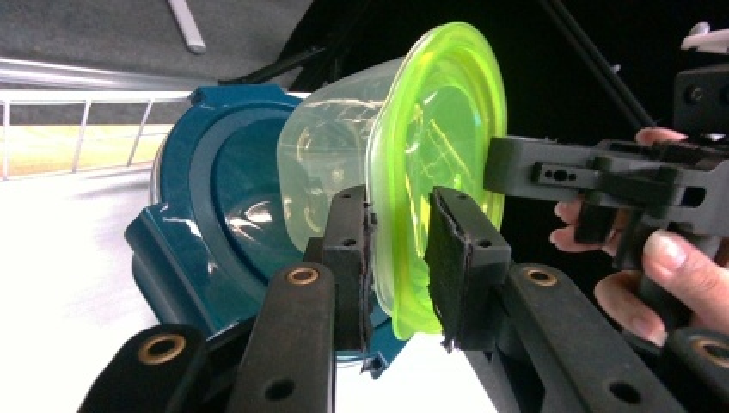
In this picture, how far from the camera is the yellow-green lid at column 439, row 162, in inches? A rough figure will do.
6 in.
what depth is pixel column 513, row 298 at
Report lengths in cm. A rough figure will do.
7 cm.
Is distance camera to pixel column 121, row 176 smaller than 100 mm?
No.
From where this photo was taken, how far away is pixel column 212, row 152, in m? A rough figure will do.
0.16 m.
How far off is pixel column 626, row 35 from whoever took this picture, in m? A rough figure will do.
0.98 m.
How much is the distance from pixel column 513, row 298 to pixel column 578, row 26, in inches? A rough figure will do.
49 in.
